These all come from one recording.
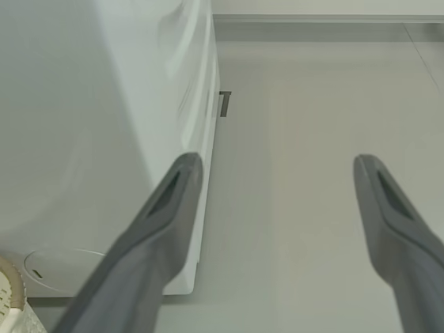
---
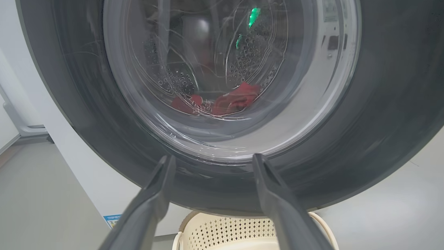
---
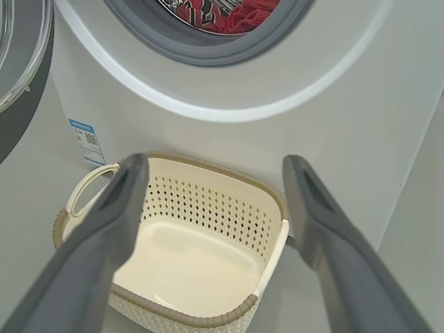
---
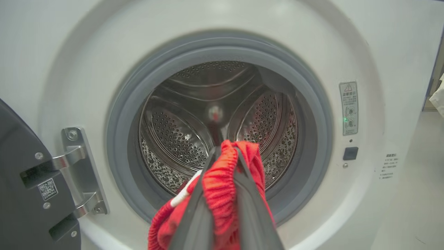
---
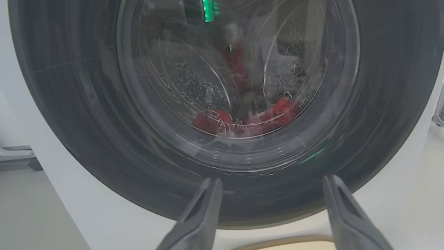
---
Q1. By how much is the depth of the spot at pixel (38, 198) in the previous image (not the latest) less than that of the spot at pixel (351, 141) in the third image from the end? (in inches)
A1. 10.4 inches

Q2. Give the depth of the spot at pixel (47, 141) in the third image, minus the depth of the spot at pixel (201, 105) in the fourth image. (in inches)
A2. 11.8 inches

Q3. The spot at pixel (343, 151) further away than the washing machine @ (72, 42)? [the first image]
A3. yes

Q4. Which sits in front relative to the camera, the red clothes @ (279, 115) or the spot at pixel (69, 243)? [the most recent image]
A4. the red clothes @ (279, 115)

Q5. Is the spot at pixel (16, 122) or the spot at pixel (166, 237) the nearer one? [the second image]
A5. the spot at pixel (166, 237)

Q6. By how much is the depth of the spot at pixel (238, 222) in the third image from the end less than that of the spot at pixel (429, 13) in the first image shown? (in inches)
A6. 11.5 inches

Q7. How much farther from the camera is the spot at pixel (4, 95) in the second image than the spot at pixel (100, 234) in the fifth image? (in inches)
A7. 14.1 inches

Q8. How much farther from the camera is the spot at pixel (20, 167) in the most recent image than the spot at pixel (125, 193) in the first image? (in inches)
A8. 27.4 inches

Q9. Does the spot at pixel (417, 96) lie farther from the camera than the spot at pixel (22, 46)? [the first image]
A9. yes

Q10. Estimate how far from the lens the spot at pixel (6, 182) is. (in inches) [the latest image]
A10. 37.7 inches

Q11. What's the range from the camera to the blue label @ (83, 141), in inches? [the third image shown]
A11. 25.8 inches

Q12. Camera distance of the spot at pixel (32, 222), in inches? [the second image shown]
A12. 20.9 inches

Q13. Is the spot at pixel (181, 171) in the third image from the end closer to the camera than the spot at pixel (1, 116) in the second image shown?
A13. yes

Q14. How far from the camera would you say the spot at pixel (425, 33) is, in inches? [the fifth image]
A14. 9.0 inches

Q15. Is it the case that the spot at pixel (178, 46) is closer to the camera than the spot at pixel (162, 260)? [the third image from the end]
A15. yes

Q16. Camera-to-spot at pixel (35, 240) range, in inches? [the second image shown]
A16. 19.1 inches

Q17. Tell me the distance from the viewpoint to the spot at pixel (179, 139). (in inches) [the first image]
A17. 16.1 inches

